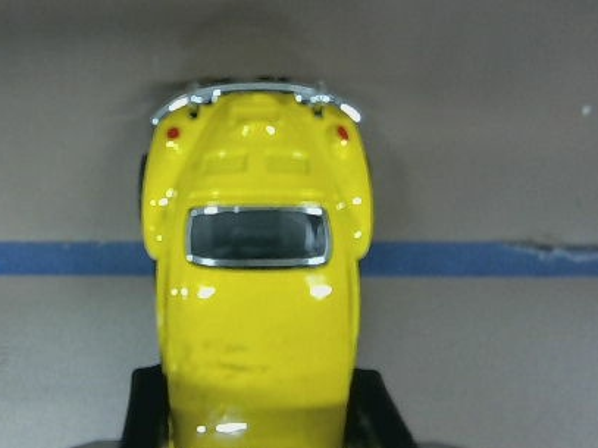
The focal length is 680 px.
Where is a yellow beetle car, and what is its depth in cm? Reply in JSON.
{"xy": [257, 201], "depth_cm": 12.6}
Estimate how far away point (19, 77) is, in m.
0.147
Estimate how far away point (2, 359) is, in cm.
18.5
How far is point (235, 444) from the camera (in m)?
0.123
